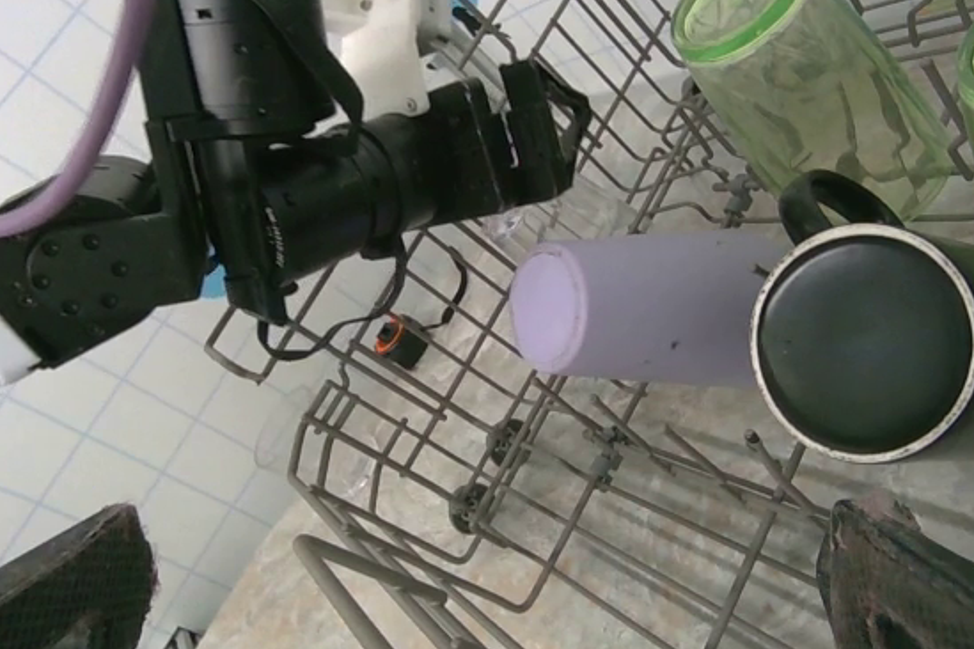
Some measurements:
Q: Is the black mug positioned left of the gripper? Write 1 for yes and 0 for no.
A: 0
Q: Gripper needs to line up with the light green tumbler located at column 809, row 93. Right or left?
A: Right.
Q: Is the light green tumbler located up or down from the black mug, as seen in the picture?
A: Up.
